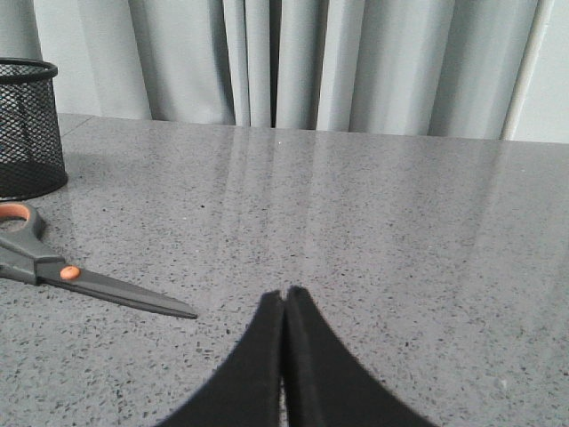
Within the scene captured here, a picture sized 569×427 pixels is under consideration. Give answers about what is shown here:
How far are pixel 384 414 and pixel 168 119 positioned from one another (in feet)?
2.036

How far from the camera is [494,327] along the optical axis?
0.246 meters

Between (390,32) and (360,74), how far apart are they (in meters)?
0.065

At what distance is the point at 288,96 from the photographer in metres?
0.617

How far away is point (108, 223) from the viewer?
0.327 meters

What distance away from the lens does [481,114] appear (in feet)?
2.051

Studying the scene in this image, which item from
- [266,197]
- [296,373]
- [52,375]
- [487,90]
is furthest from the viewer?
[487,90]

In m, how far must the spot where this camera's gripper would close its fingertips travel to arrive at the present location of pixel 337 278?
0.166

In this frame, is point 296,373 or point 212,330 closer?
point 296,373

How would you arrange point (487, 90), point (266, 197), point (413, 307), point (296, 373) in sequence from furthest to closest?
point (487, 90) → point (266, 197) → point (413, 307) → point (296, 373)

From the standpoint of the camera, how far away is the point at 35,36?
57.7 centimetres

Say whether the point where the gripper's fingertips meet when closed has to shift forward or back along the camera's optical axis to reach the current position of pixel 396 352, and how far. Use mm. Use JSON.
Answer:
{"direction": "forward", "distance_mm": 107}

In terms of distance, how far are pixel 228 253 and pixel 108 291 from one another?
0.081 metres

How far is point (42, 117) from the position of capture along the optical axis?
1.148 feet

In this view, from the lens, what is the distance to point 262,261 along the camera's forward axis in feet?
0.959

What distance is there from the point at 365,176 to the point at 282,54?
0.787ft

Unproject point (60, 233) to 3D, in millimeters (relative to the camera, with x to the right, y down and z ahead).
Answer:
(-160, 21, 309)

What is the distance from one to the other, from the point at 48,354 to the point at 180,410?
17.8 centimetres

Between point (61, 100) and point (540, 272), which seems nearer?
point (540, 272)

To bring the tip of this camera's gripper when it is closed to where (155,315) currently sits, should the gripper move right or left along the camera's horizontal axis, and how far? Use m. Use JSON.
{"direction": "left", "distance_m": 0.073}

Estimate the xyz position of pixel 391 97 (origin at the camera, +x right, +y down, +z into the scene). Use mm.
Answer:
(145, -150, 612)

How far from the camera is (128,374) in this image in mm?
201

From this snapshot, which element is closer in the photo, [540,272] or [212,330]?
[212,330]

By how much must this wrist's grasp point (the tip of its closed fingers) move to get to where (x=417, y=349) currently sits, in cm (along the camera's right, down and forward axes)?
(6.6, 4.3, 11.0)

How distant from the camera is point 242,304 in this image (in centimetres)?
25.1

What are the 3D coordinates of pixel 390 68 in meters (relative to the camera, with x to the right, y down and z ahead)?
(0.140, -0.185, 0.596)

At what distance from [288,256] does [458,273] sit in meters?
0.115
